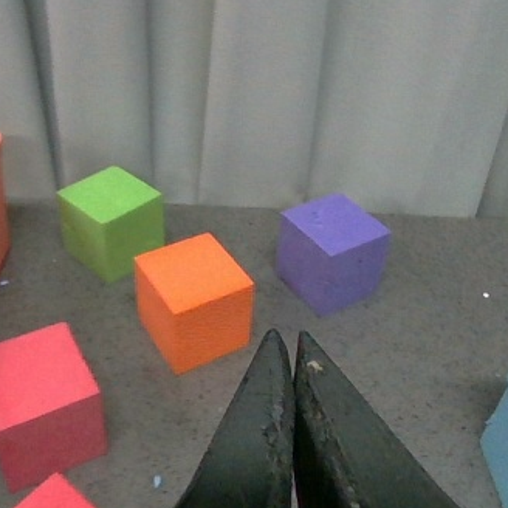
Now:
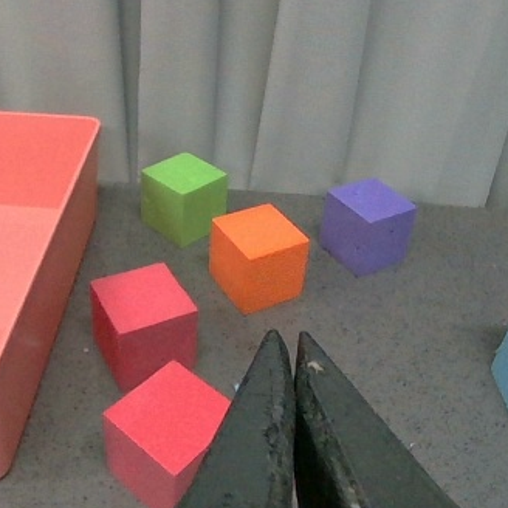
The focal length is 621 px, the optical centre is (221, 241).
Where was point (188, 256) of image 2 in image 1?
[115, 295]
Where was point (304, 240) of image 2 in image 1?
[247, 284]
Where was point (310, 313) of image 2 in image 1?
hidden
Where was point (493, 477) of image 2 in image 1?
out of view
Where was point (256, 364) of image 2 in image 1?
on the gripper
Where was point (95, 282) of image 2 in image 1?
out of view
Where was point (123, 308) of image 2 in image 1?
[2, 394]
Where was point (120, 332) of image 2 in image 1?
out of view
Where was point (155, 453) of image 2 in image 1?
out of view
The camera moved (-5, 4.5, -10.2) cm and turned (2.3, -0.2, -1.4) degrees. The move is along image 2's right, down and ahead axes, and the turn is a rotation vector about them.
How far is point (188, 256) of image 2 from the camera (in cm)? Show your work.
Same point in image 1: (115, 295)
Lens distortion: small
Without the rotation = (115, 295) rotated by (-2.3, 0.2, 1.4) degrees = (115, 318)
Parallax in x = 115 - 188 = -73 px
Pixels from centre = 115 - 221 = -106 px
Depth = (focal length * move right - pixels from centre * move ahead) / parallax = (621 * (-5) - (-106) * (-10.2)) / (-73) = (-3105 - 1081.2) / (-73) = -4186.2 / (-73) = 57.3 cm
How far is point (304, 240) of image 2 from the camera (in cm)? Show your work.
Same point in image 1: (247, 284)
Lens distortion: small
Without the rotation = (247, 284) rotated by (-2.3, 0.2, 1.4) degrees = (248, 310)
Parallax in y = 310 - 240 = 70 px
Pixels from centre = 310 - 241 = 69 px
Depth = (focal length * move down - pixels from centre * move ahead) / parallax = (621 * 4.5 - 69 * (-10.2)) / 70 = (2794.5 - (-703.8)) / 70 = 3498.3 / 70 = 50.0 cm
